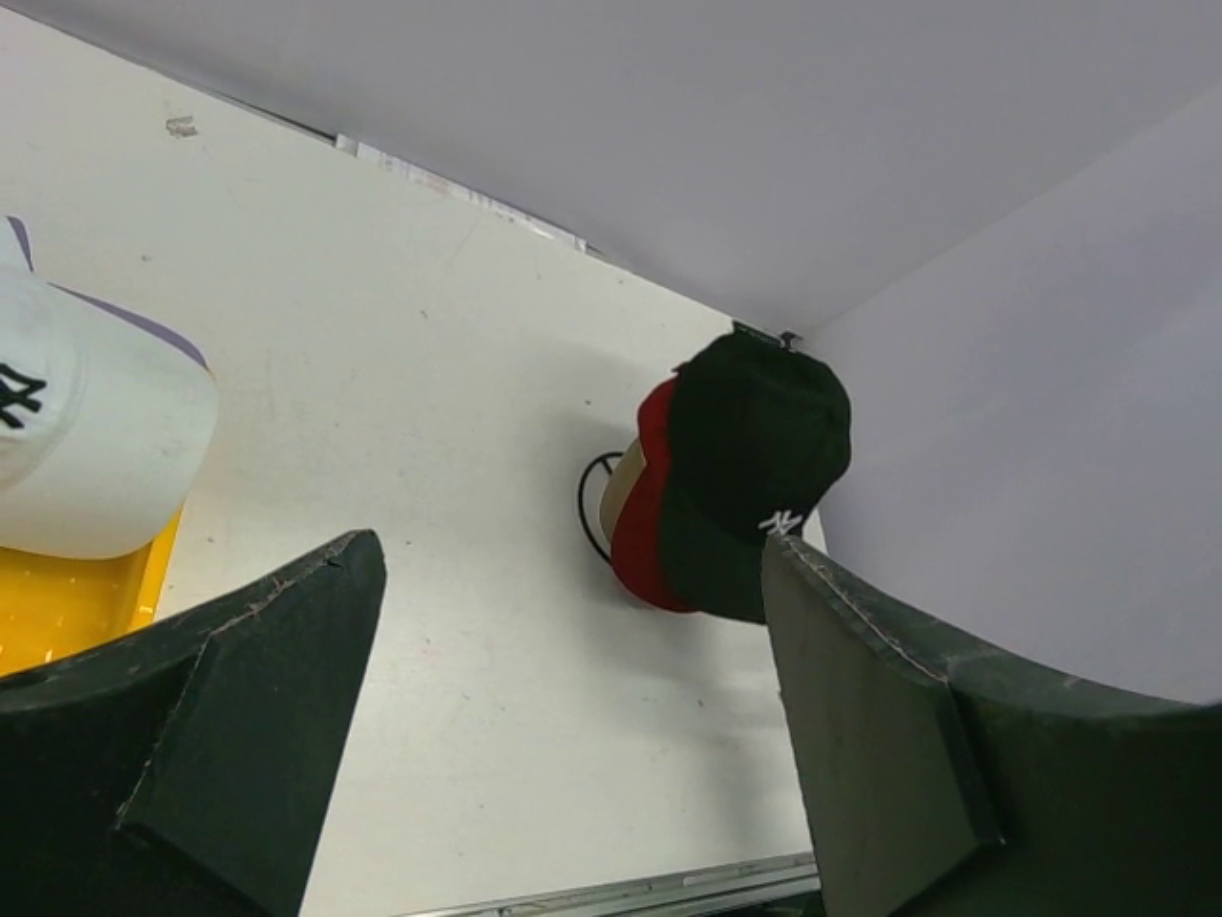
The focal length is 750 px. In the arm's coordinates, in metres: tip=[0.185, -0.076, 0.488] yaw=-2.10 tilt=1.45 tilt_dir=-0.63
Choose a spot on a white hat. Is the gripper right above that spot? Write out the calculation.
White hat: pixel (107, 400)
Going straight down, the gripper lands at: (138, 784)
Error right in the picture ≈ -0.091 m
Error up in the picture ≈ 0.205 m
Picture right, in the arm's axes = (cos(yaw), sin(yaw)) = (cos(-2.10), sin(-2.10)) = (-0.505, -0.863)
Picture up, in the arm's axes = (-sin(yaw), cos(yaw)) = (0.863, -0.505)
Move = error right × picture right + error up × picture up = -0.091 × (-0.505, -0.863) + 0.205 × (0.863, -0.505) = (0.223, -0.025) m
Target = tip + move = (0.185, -0.076) + (0.223, -0.025) = (0.408, -0.101) m
Distance to move = √(0.223² + (-0.025)²) = 0.224 m
Lined up (within 0.02 m)? 0.224 ≥ 0.02, so no
